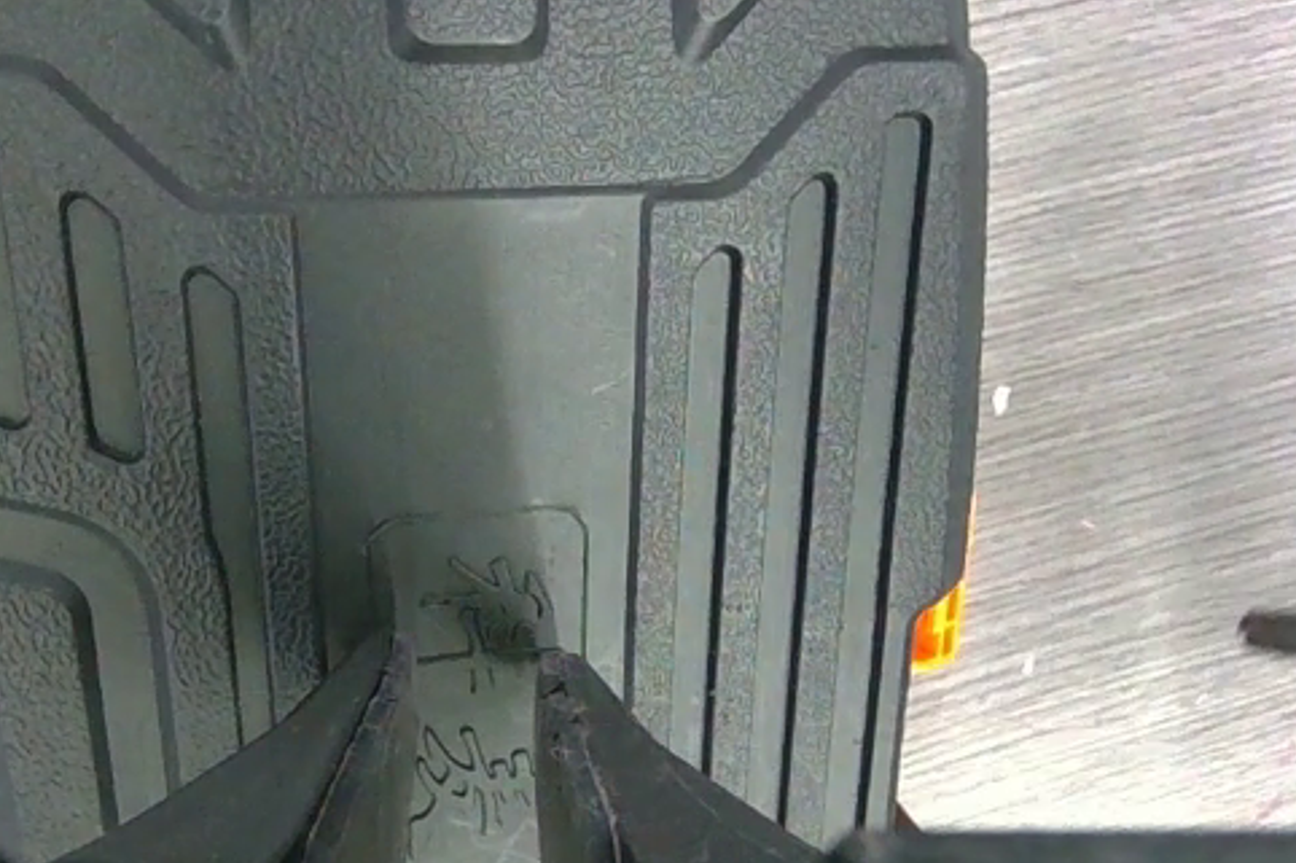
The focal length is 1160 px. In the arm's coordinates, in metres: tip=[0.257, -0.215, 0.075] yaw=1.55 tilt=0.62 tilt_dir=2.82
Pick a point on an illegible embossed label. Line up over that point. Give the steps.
Illegible embossed label: at (485, 584)
Where the gripper would land: (456, 668)
Offset right in the image ≈ 0.004 m
Offset up in the image ≈ 0.011 m
Image right, in the arm's axes = (cos(yaw), sin(yaw)) = (cos(1.55), sin(1.55)) = (0.021, 1.000)
Image up, in the arm's axes = (-sin(yaw), cos(yaw)) = (-1.000, 0.021)
Move = offset right * image right + offset up * image up = 0.004 * (0.021, 1.000) + 0.011 * (-1.000, 0.021) = (-0.011, 0.004) m
Goal = tip + move = (0.257, -0.215) + (-0.011, 0.004) = (0.246, -0.211) m
Length of the move = sqrt((-0.011)^2 + 0.004^2) = 0.012 m
Already lined up (within 0.02 m)? 0.012 < 0.02, so yes
